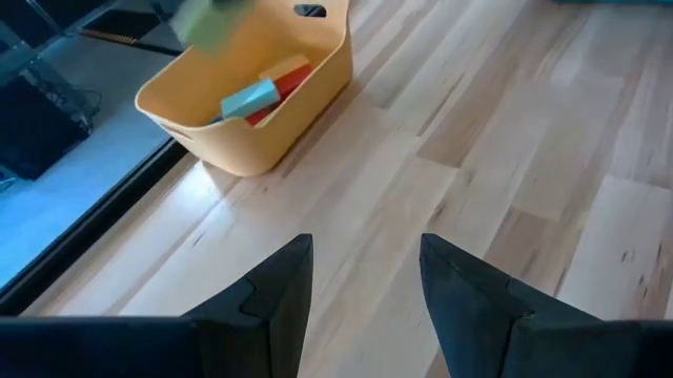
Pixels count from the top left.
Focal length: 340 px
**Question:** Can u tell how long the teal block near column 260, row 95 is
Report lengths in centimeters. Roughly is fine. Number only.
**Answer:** 6

